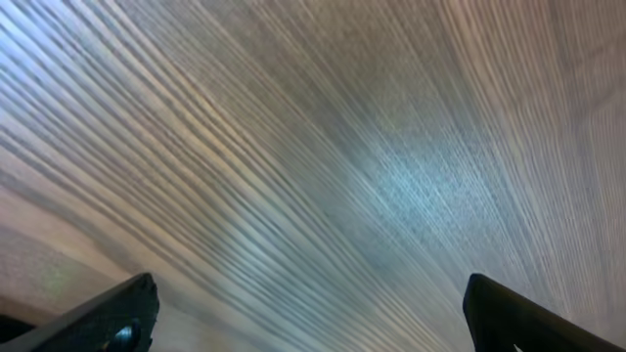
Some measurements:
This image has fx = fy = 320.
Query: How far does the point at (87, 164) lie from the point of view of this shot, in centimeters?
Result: About 17.5 centimetres
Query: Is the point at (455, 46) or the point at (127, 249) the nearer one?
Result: The point at (455, 46)
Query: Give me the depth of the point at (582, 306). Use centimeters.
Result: About 36.4 centimetres
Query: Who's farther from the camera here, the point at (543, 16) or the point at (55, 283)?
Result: The point at (55, 283)
